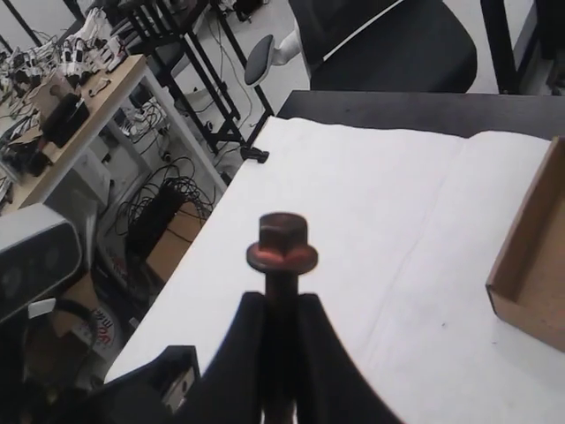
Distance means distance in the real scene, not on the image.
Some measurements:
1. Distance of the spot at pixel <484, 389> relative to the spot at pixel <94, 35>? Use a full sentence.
The distance from the spot at pixel <94, 35> to the spot at pixel <484, 389> is 131.3 centimetres.
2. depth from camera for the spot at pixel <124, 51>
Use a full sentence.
The distance between the lens and the spot at pixel <124, 51> is 132.7 centimetres.
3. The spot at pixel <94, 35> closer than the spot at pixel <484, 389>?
No.
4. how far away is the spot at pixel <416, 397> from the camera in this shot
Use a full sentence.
The z-distance from the camera to the spot at pixel <416, 397> is 36.9 centimetres.
